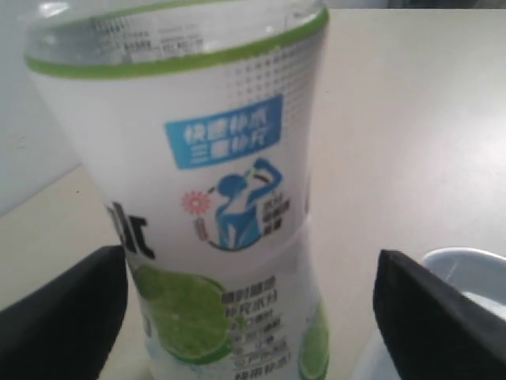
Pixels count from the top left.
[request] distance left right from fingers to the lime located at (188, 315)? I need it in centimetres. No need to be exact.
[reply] Close to 2 centimetres left.
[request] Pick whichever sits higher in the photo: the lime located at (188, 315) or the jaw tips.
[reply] In the photo, the jaw tips appear higher than the lime located at (188, 315).
